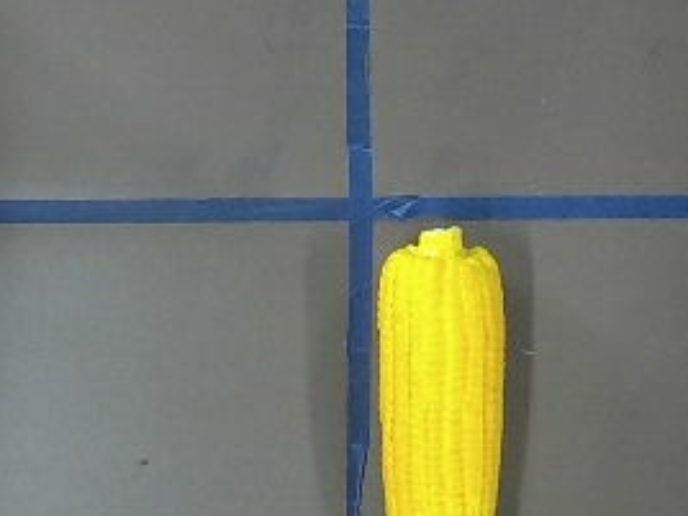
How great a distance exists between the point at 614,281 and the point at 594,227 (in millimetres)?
25

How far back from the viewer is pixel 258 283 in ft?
1.665

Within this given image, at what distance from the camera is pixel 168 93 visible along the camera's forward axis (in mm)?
498

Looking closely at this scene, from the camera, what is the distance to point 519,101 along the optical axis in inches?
19.67

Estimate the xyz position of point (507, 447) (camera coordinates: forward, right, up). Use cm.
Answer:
(51.7, 7.1, -8.2)

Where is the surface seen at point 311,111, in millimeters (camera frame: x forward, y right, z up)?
(499, -13, 61)

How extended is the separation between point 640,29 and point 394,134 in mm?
112

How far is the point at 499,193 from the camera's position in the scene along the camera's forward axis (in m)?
0.504

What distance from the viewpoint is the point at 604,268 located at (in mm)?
508

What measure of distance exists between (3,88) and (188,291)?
11.4 centimetres

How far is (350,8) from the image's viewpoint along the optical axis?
1.623ft

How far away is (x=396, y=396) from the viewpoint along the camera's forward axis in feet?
1.557

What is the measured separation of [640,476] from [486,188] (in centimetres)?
14.3

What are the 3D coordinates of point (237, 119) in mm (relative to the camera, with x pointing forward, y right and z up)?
(500, -45, 58)

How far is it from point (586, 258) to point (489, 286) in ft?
0.195

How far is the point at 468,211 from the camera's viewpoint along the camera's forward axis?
1.656 feet

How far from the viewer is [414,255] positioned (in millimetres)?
474

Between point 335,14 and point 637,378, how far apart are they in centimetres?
20.3
